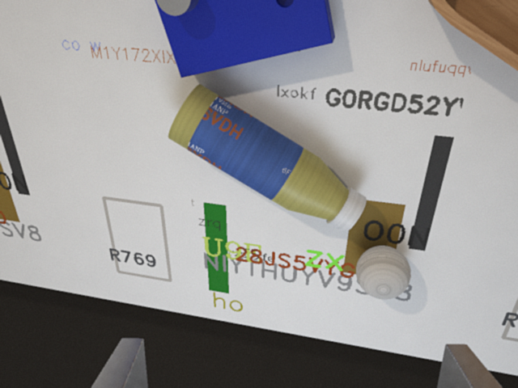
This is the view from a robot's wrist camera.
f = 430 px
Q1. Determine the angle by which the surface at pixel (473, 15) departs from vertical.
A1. 90°

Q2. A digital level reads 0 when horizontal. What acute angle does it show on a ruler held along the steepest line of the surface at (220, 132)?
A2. 30°

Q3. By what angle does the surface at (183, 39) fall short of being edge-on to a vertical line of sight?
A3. 90°

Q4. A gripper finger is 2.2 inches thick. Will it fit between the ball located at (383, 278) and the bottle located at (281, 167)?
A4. no

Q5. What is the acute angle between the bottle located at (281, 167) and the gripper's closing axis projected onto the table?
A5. 28°

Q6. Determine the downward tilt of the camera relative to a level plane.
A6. 57°

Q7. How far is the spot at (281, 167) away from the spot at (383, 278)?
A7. 4.3 inches

